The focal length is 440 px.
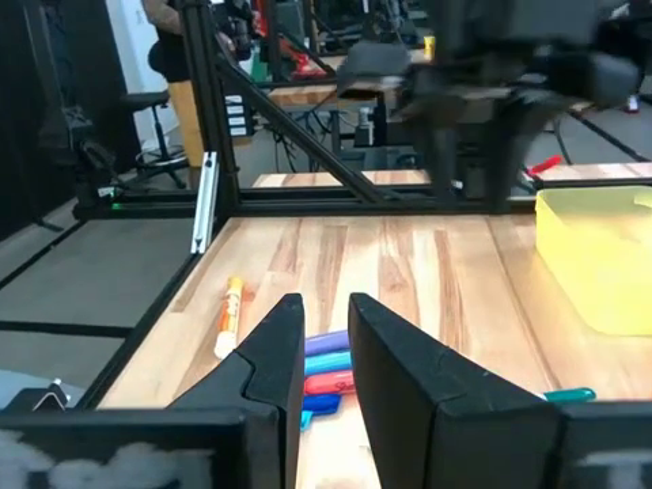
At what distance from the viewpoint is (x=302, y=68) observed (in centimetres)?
193.6

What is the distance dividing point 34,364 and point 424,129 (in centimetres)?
196.1

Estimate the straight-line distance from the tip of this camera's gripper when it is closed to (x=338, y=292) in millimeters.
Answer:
384

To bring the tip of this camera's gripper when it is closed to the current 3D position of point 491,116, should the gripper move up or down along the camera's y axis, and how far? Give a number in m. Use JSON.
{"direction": "up", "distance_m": 0.106}

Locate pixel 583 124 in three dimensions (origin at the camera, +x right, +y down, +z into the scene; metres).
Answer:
(2.132, -1.002, 3.823)

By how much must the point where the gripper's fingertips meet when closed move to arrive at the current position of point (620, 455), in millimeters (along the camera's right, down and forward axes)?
(23, 0, -71)

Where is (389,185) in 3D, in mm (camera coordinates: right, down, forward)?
(96, -92, 698)

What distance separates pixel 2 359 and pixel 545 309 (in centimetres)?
207.3

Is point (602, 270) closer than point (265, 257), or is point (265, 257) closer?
point (602, 270)

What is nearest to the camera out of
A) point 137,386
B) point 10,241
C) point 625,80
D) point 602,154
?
point 625,80

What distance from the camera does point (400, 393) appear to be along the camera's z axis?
7.5 centimetres

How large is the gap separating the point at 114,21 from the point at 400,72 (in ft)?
12.767

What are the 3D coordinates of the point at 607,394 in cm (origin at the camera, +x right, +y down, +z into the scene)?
(21.4, 11.5, 35.3)

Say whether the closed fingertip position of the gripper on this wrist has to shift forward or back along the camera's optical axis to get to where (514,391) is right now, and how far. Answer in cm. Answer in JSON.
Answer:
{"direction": "back", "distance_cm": 4.4}

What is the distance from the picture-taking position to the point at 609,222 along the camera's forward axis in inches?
21.60

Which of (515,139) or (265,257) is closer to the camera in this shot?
(515,139)

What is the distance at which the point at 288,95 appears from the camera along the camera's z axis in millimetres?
1653

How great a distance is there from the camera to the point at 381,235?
604 mm

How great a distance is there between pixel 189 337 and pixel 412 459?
1.319 ft

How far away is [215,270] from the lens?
0.549 metres

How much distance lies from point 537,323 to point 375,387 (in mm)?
392

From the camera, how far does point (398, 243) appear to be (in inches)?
22.79

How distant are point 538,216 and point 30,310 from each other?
7.561 ft

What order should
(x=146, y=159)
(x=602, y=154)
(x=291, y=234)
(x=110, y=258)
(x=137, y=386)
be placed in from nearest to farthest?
(x=137, y=386) < (x=291, y=234) < (x=110, y=258) < (x=602, y=154) < (x=146, y=159)

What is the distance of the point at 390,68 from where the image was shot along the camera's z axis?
26.4 centimetres

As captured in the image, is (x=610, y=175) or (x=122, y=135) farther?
(x=122, y=135)

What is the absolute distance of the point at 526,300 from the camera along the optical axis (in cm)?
46.1
